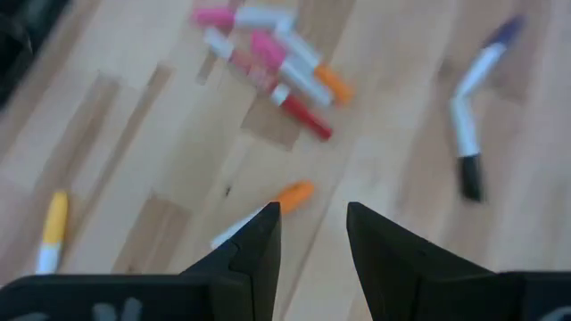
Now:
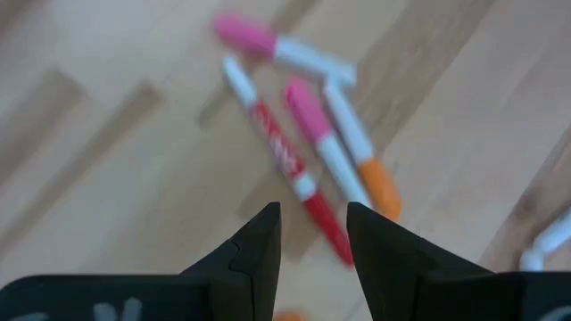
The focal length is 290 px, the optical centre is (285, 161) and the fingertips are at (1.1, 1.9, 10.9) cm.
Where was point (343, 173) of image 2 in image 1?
[304, 80]
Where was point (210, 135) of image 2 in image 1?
[209, 87]
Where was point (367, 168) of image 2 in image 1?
[320, 72]
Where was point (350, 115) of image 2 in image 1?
[298, 42]
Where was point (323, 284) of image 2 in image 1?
[314, 160]
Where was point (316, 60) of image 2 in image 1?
[266, 15]
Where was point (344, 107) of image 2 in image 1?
[292, 37]
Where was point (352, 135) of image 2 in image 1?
[303, 54]
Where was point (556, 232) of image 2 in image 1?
[469, 77]
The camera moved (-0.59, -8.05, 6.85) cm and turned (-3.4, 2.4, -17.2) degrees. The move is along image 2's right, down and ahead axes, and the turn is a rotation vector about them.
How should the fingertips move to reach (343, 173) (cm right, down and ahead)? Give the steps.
In image 1: (304, 80)
Lens distortion: small
With the camera's turn undone = (304, 80) rotated by (3.4, -2.4, 17.2) degrees = (318, 69)
Disparity in y = 69 - 173 = -104 px
Pixels from centre = 69 - 161 = -92 px
Depth = (focal length * move down - pixels from centre * move ahead) / disparity = (290 * (-8.05) - (-92) * 6.85) / (-104) = (-2334.5 - (-630.2)) / (-104) = -1704.3 / (-104) = 16.4 cm
Right of the camera = (x - centre x) * depth / focal length = (343 - 285) * 16.4 / 290 = 3.3 cm
Down from the camera = (y - centre y) * depth / focal length = (173 - 161) * 16.4 / 290 = 0.7 cm
From the fingertips = (right, down, depth) - fingertips = (3.3, 0.7, 16.4) - (1.1, 1.9, 10.9) = (2.2, -1.2, 5.5) cm
Between the fingers? no
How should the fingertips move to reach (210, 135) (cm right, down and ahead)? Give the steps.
In image 1: (209, 87)
Lens distortion: small
With the camera's turn undone = (209, 87) rotated by (3.4, -2.4, 17.2) degrees = (223, 46)
Disparity in y = 46 - 135 = -89 px
Pixels from centre = 46 - 161 = -115 px
Depth = (focal length * move down - pixels from centre * move ahead) / disparity = (290 * (-8.05) - (-115) * 6.85) / (-89) = (-2334.5 - (-787.75)) / (-89) = -1546.75 / (-89) = 17.4 cm
Right of the camera = (x - centre x) * depth / focal length = (210 - 285) * 17.4 / 290 = -4.5 cm
Down from the camera = (y - centre y) * depth / focal length = (135 - 161) * 17.4 / 290 = -1.6 cm
From the fingertips = (right, down, depth) - fingertips = (-4.5, -1.6, 17.4) - (1.1, 1.9, 10.9) = (-5.6, -3.5, 6.5) cm
Between the fingers? no
